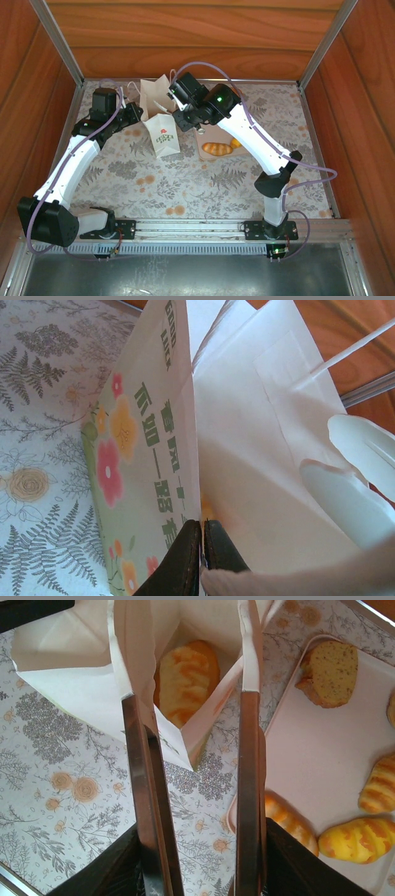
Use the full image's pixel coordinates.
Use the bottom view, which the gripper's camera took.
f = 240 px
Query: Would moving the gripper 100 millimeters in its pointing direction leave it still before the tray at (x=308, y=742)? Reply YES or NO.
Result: YES
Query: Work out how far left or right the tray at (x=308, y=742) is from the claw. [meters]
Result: right: 0.183
